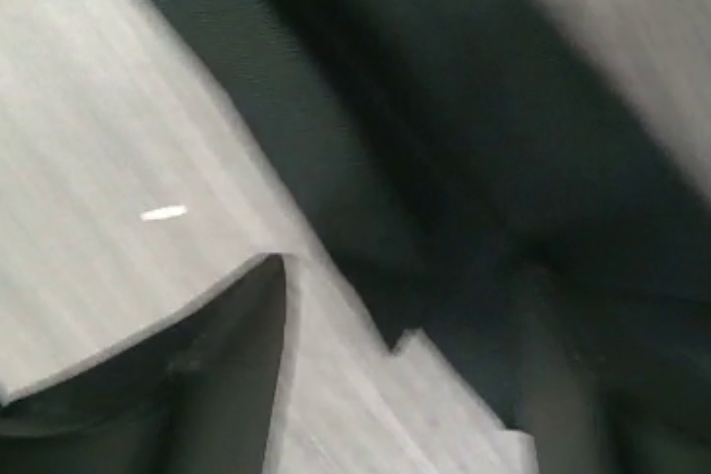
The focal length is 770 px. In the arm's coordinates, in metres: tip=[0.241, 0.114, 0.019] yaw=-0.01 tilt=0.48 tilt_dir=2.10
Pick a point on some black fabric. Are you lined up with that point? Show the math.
Black fabric: at (441, 138)
Going straight down, the gripper lands at: (412, 245)
Error right in the image ≈ 0.005 m
Error up in the image ≈ 0.025 m
Image right, in the arm's axes = (cos(yaw), sin(yaw)) = (cos(-0.01), sin(-0.01)) = (1.000, -0.010)
Image up, in the arm's axes = (-sin(yaw), cos(yaw)) = (0.010, 1.000)
Move = error right × image right + error up × image up = 0.005 × (1.000, -0.010) + 0.025 × (0.010, 1.000) = (0.005, 0.025) m
Target = tip + move = (0.241, 0.114) + (0.005, 0.025) = (0.246, 0.139) m
Length of the move = √(0.005² + 0.025²) = 0.025 m
Lined up (within 0.02 m)? 0.025 ≥ 0.02, so no
